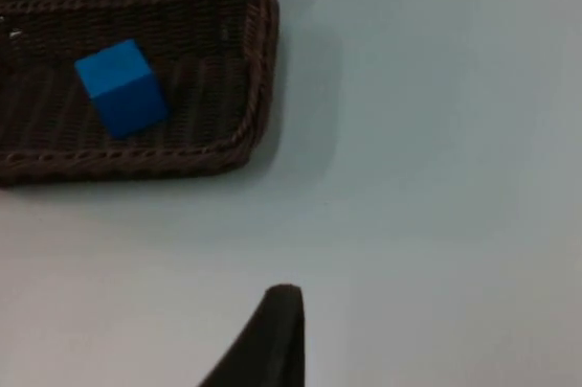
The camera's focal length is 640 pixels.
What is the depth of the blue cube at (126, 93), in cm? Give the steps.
Physical span ≈ 7.0 cm
Edges: (104, 49), (143, 128)
Apparent span = √((143 - 104)² + (128 - 49)²) = 88 px
Depth = focal length × physical span / apparent span = 640 × 7.0 / 88 = 50.9 cm
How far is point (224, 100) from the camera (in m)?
0.541
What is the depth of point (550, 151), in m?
0.487
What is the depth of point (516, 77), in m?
0.541
